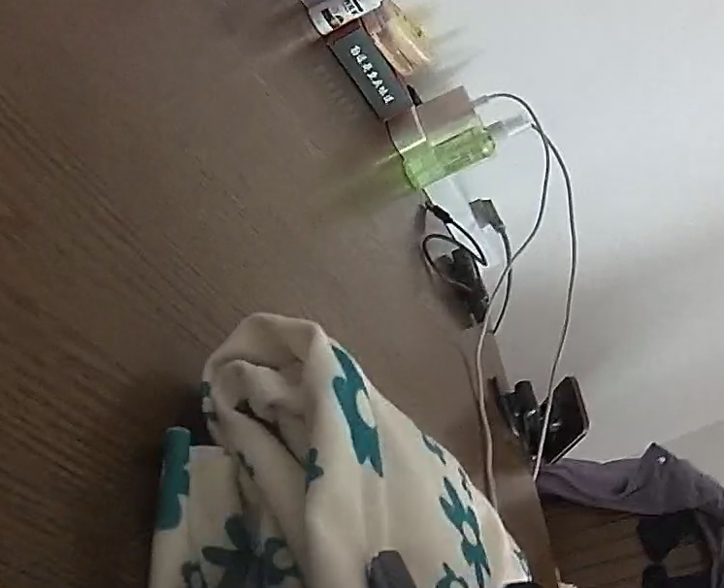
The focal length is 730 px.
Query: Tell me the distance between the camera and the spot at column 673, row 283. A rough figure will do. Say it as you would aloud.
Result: one hundred five centimetres
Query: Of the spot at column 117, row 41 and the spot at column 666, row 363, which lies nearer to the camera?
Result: the spot at column 117, row 41
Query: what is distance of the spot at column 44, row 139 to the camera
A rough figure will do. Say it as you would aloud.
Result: eighteen centimetres
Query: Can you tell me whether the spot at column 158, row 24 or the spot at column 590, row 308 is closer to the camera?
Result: the spot at column 158, row 24
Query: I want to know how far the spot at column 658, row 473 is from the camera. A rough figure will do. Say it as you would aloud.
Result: ninety-six centimetres
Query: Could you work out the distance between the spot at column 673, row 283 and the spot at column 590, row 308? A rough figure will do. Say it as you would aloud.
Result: fourteen centimetres
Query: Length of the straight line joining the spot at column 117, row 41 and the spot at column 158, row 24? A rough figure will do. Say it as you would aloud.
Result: five centimetres
